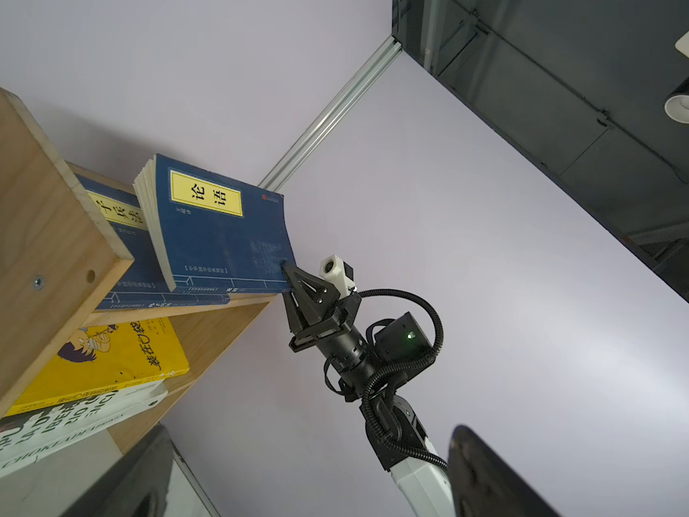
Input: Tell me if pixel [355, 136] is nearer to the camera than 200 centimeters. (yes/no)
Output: Yes
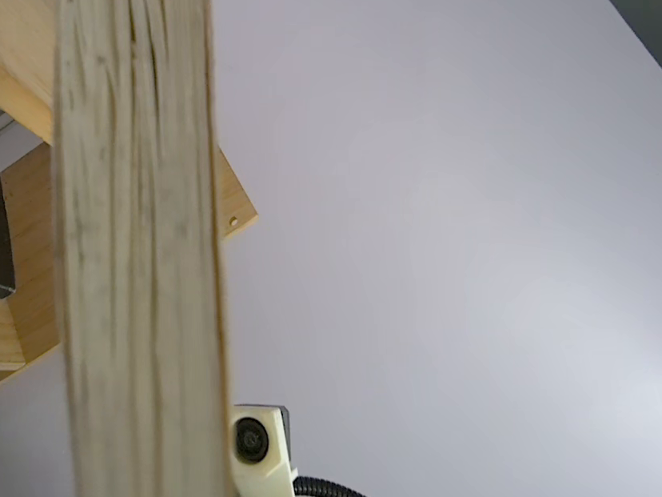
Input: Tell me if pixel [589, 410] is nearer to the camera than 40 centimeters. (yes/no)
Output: No
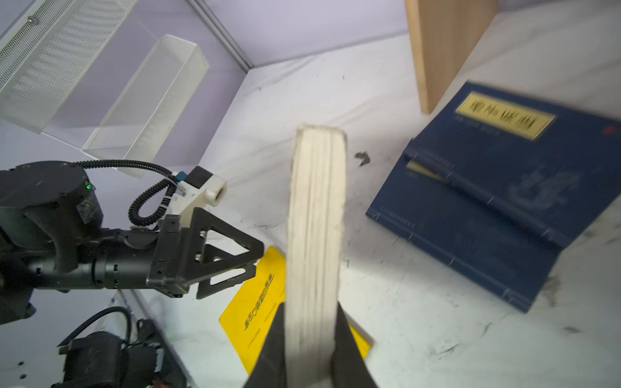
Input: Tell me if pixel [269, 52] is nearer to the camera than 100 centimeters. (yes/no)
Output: Yes
